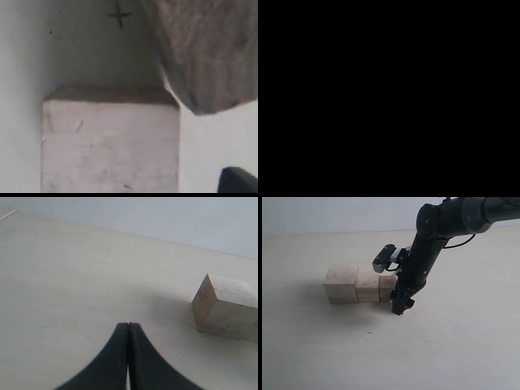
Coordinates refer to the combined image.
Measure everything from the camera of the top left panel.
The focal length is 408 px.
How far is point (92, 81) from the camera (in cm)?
15.7
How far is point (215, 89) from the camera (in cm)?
10.3
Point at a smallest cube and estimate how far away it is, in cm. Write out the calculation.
Position in the image: (110, 160)
Endpoints: (41, 157), (178, 162)
Apparent span = √((178 − 41)² + (162 − 157)²) = 137 px
Real span ≈ 4.0 cm
Distance = focal length × real span / apparent span = 408 × 4.0 / 137 = 11.9 cm
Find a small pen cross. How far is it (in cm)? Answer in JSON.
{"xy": [118, 13], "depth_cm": 15.4}
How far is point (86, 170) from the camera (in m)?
0.120
